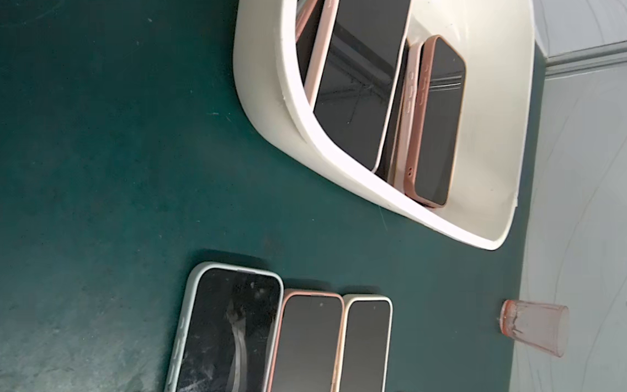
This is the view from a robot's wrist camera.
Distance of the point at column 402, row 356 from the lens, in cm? 40.5 centimetres
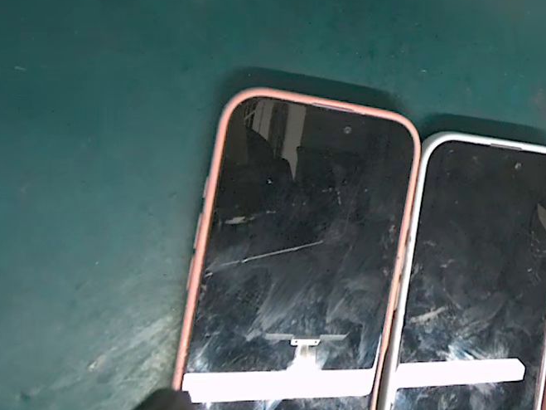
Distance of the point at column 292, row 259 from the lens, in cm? 22.0 centimetres
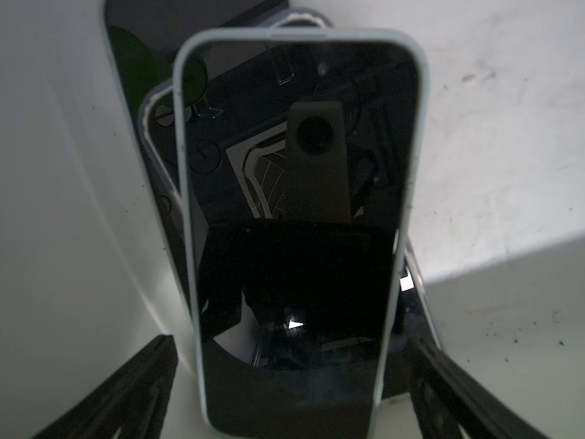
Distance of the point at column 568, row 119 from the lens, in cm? 9.4 centimetres
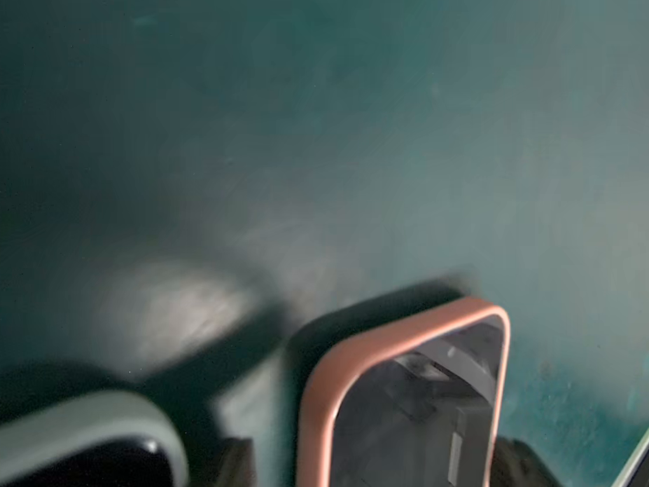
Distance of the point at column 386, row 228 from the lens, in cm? 11.6 centimetres
